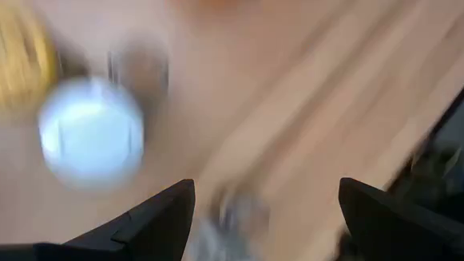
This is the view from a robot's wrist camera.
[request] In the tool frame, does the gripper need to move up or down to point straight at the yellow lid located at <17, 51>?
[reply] up
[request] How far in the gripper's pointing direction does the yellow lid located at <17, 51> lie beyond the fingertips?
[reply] 1.5 centimeters
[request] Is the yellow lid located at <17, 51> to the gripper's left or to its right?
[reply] left
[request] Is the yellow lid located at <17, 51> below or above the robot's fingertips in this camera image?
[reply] above
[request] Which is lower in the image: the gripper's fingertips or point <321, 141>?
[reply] the gripper's fingertips
